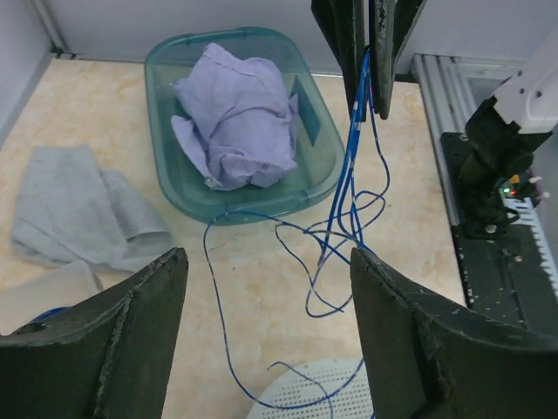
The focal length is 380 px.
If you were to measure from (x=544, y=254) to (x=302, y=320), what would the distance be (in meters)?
0.36

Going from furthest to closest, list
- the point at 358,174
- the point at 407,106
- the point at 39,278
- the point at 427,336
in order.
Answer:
the point at 407,106
the point at 358,174
the point at 39,278
the point at 427,336

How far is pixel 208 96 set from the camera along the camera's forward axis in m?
0.56

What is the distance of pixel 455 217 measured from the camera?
1.848 ft

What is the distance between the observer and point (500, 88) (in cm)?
47.3

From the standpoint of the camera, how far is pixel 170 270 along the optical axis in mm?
122

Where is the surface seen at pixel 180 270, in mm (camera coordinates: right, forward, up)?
(-36, 137, -22)

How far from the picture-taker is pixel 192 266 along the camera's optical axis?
50.0 cm

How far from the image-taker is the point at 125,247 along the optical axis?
48.5cm

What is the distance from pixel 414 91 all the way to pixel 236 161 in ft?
1.33

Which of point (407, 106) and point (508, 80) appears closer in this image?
point (508, 80)

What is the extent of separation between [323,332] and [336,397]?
0.10 m

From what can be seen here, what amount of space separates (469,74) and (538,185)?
0.27 m

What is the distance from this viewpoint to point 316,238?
53.4 centimetres

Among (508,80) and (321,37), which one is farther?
(321,37)

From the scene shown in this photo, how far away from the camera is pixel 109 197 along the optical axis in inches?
19.58

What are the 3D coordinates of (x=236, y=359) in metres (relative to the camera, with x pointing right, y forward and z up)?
(-0.050, 0.442, -0.176)
